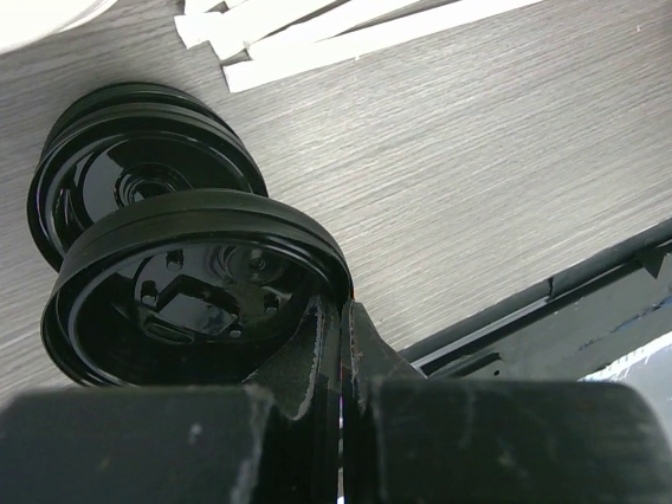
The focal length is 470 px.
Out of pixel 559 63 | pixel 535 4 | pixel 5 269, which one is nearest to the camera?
pixel 5 269

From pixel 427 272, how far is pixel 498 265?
6.4 cm

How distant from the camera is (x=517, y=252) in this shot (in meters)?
0.360

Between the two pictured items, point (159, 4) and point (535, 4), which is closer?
point (159, 4)

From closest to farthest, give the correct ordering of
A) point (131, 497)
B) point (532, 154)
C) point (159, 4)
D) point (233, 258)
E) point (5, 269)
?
point (131, 497) < point (233, 258) < point (159, 4) < point (5, 269) < point (532, 154)

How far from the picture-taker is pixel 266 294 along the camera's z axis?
0.155 metres

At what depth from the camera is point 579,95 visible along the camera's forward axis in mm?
313

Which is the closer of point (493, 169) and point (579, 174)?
point (493, 169)

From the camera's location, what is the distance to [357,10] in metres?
0.240

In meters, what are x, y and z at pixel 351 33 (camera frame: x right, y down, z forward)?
(0.009, -0.115, 0.244)

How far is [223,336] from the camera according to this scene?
16.0 cm

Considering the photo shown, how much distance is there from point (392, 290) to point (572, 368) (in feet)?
0.783

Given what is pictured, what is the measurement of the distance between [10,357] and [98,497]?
292mm

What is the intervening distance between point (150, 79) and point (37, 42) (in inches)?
1.86

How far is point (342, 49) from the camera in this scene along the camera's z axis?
0.247 meters

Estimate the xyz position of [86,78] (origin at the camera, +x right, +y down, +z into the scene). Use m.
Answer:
(-0.116, -0.081, 0.218)

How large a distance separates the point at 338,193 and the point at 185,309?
15.5 centimetres

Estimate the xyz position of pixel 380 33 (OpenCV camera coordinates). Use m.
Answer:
(0.024, -0.118, 0.249)

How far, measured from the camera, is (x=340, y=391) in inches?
3.42

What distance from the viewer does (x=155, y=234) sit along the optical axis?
0.118m

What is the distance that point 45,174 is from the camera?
164 millimetres

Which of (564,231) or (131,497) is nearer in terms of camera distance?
(131,497)

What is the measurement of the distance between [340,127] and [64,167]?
0.149 metres
